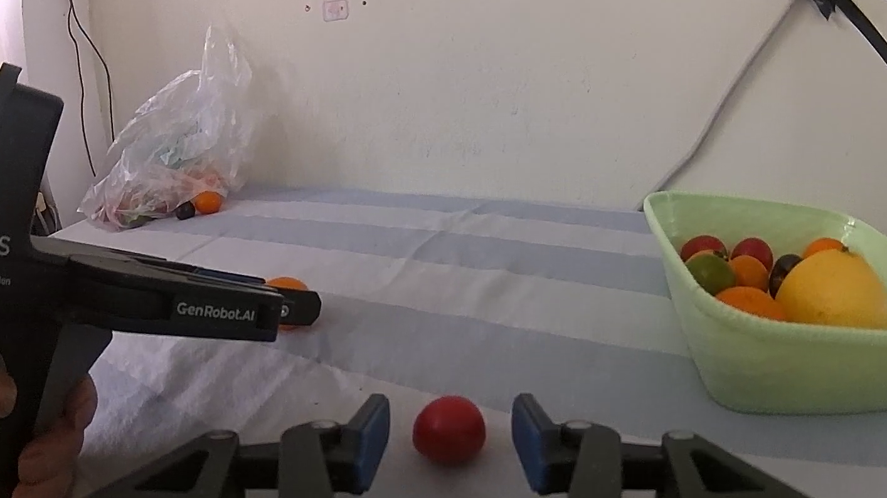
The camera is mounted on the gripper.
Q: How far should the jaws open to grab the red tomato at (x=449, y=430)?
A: The red tomato at (x=449, y=430): about 2.6 centimetres.
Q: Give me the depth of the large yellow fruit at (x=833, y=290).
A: The large yellow fruit at (x=833, y=290) sits about 14.7 centimetres away.
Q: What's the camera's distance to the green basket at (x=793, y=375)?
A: Maybe 14.1 centimetres.
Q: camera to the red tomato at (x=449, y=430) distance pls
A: Close to 15.4 centimetres.
